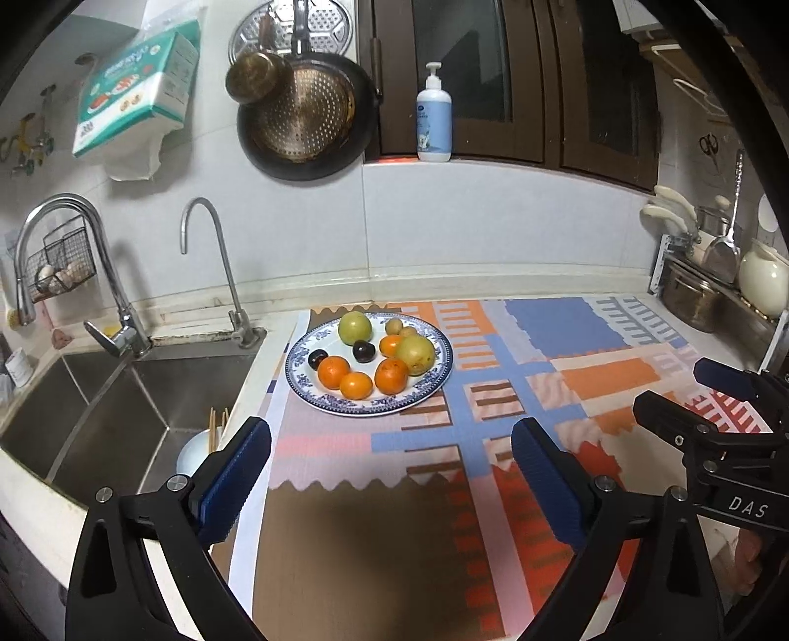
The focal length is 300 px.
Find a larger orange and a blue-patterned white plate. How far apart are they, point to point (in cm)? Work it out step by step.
Larger orange: at (393, 373), depth: about 32.7 cm
Blue-patterned white plate: at (302, 379), depth: about 36.1 cm
Gap across the image: about 11.2 cm
Depth gap = 36.1 - 32.7 = 3.4 cm
Distance = sqrt(gap across the image^2 + depth gap^2) = sqrt(11.2^2 + 3.4^2) = 11.7 cm
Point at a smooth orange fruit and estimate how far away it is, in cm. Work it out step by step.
Pixel: (333, 368)
Edges: (323, 385), (341, 357)
Apparent span = sqrt((341 - 323)^2 + (385 - 357)^2) = 33 px
Actual span: about 3.8 cm
Depth = focal length * actual span / apparent span = 300 * 3.8 / 33 = 34.5 cm
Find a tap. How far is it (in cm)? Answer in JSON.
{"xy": [132, 337], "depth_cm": 43.6}
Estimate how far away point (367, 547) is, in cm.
19.7
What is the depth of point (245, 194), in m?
0.436
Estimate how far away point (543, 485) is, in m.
0.078
